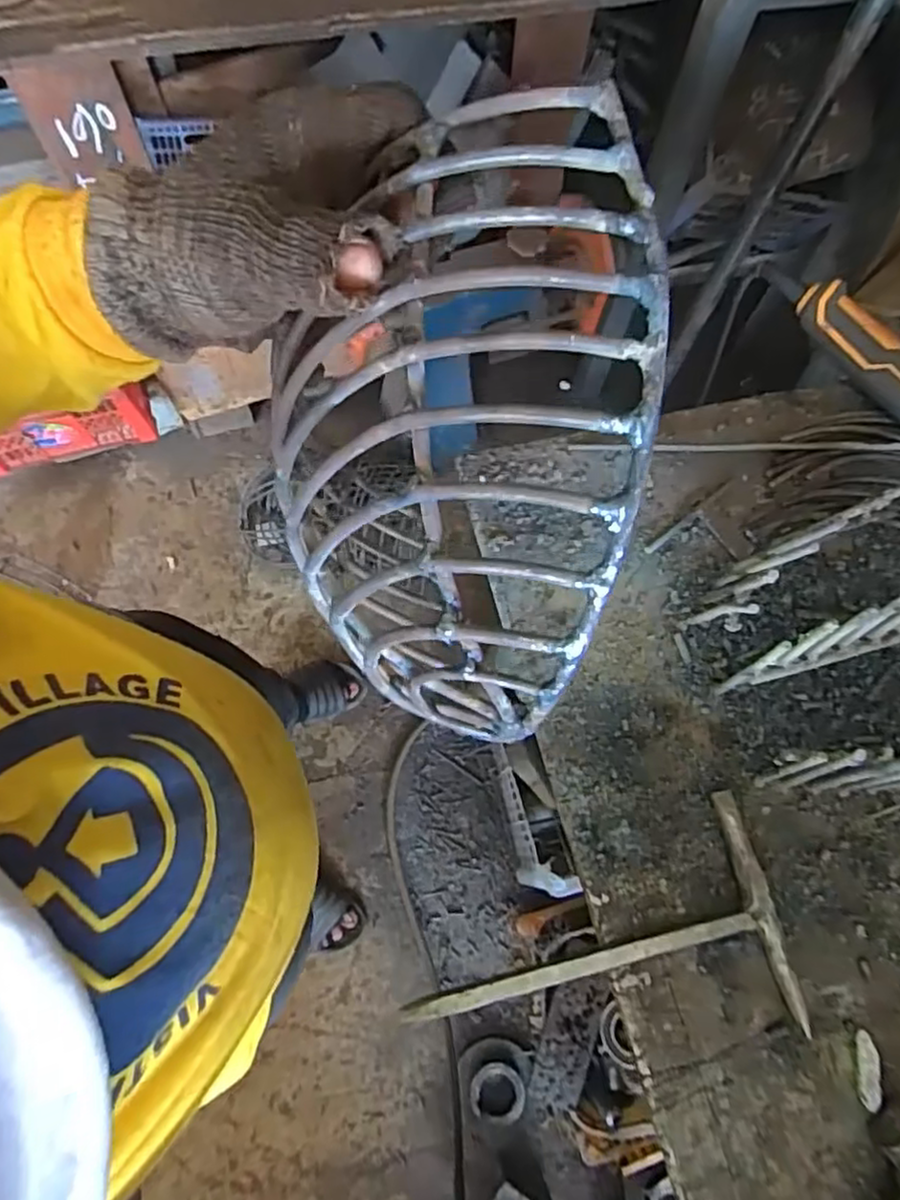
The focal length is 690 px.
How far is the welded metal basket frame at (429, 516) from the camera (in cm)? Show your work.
Endpoints: (508, 92), (458, 734)
Physical span ≈ 22.5 cm
Apparent span = √((508 - 458)² + (734 - 92)²) = 644 px
Distance = focal length × physical span / apparent span = 690 × 22.5 / 644 = 24.1 cm
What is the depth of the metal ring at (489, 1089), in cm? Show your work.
Endpoints: (497, 1061), (497, 1124)
Physical span ≈ 9.8 cm
Apparent span = 1124 - 1061 = 63 px
Distance = focal length × physical span / apparent span = 690 × 9.8 / 63 = 107.3 cm
